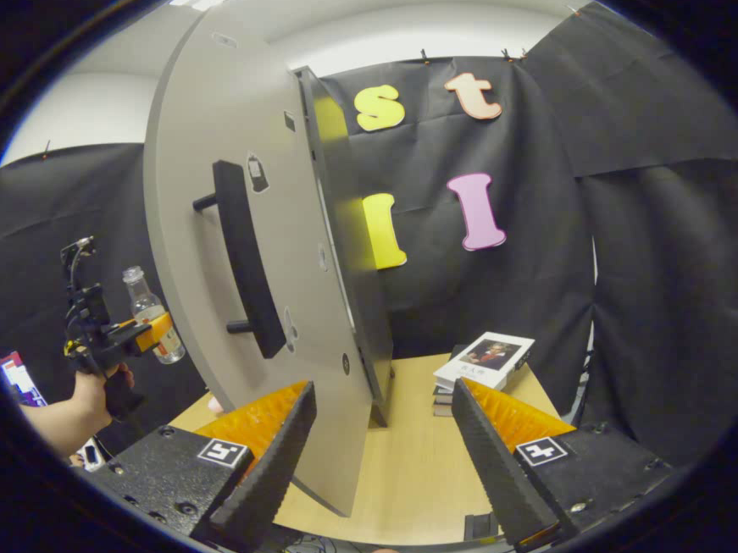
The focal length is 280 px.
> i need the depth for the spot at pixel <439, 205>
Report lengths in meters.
0.850
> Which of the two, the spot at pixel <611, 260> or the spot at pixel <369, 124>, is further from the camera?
spot at pixel <369, 124>
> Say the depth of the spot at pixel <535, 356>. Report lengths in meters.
0.802
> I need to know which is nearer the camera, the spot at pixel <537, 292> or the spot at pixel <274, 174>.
spot at pixel <274, 174>
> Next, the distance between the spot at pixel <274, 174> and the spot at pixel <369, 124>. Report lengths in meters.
0.796
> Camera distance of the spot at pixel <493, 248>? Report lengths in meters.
0.814
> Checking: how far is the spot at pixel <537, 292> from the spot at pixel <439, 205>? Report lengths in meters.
0.472
